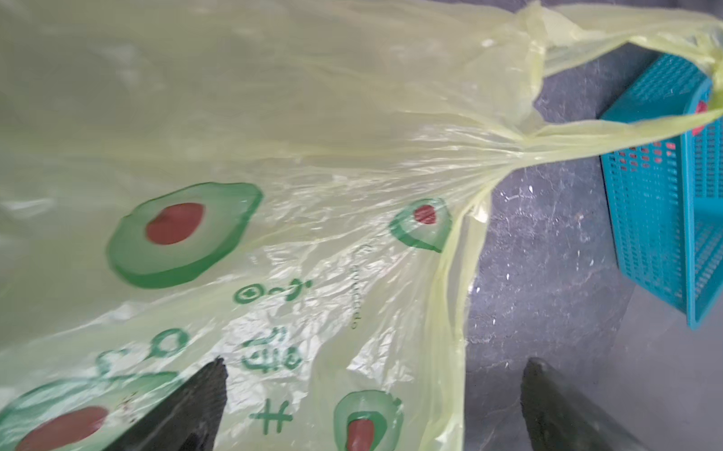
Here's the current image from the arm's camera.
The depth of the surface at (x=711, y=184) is 48 centimeters.
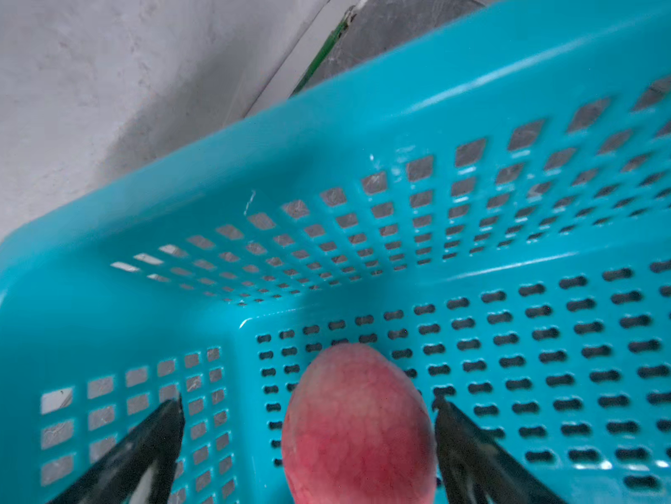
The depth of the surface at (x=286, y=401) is 15 centimeters.
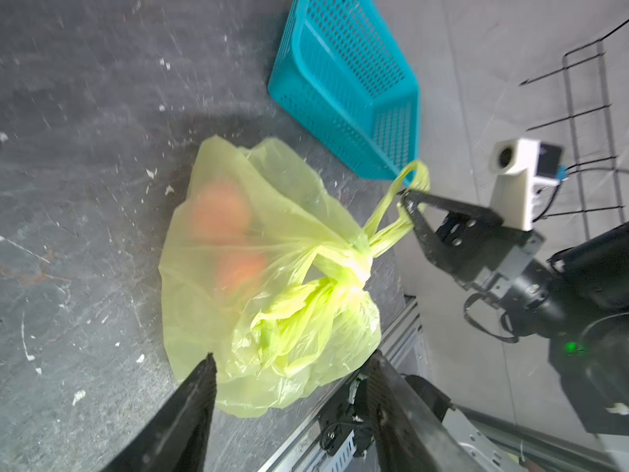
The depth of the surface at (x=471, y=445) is 37 centimeters.
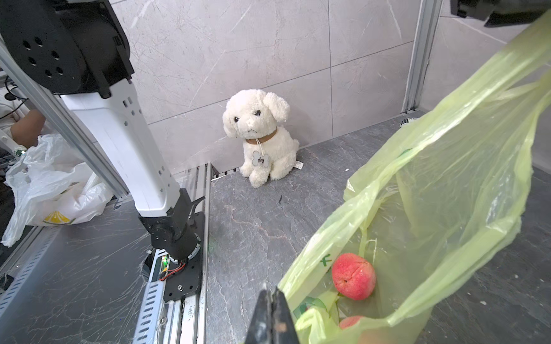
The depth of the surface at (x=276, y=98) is 50 centimeters.
